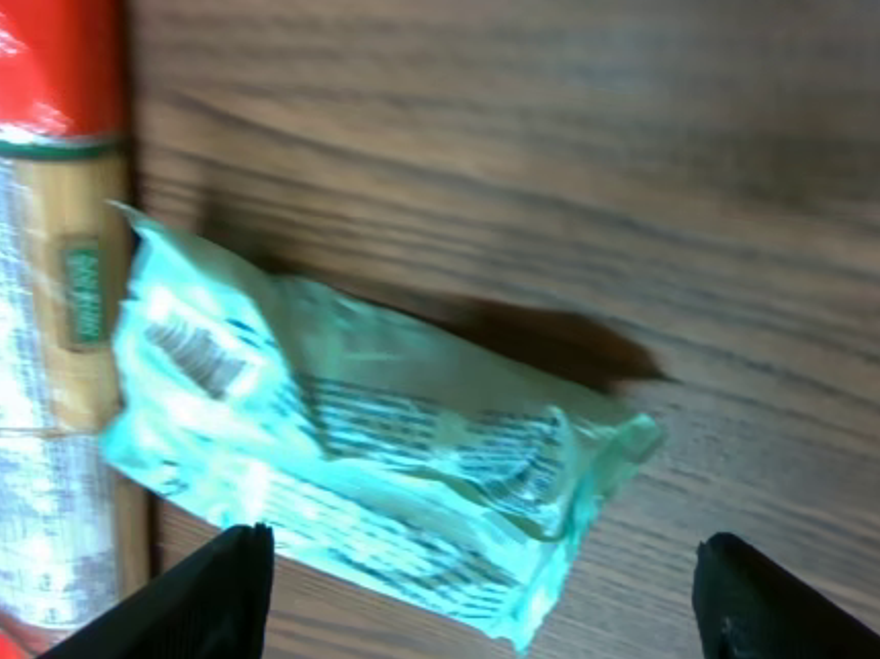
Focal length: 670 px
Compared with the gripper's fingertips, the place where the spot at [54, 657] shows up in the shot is lower.
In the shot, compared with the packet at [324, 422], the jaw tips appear lower.
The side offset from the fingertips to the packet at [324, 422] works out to 1.4 inches to the left.
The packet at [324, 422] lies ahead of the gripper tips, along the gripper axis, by 2.0 inches.
